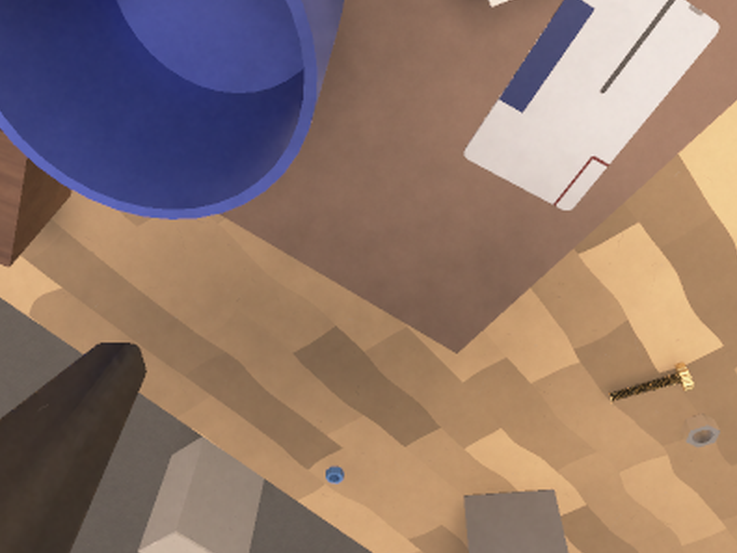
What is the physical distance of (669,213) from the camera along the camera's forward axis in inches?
10.68

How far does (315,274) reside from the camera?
11.73 inches

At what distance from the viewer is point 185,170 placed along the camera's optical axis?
7.52 inches

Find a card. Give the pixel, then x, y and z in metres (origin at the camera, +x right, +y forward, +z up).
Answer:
(590, 82), at (0.083, 0.238, 0.072)

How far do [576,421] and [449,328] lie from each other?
0.330ft

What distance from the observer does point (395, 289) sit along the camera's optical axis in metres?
0.298

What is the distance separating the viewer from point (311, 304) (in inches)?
12.14

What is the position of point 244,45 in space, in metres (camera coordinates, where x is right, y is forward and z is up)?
(-0.044, 0.233, 0.082)

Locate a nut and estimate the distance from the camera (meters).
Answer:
(334, 475), 0.383 meters

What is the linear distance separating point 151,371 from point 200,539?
4.643 feet

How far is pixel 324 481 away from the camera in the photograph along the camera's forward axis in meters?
0.388

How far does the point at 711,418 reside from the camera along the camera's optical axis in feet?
1.126

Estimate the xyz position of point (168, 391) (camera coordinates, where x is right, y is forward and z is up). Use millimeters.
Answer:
(-107, 347, -62)

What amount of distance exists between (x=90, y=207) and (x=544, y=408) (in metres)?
0.246

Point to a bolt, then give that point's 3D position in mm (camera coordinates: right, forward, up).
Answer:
[657, 384], at (146, 318, -55)

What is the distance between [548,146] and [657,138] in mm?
43

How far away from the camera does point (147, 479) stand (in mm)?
1920

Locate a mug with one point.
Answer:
(149, 58)
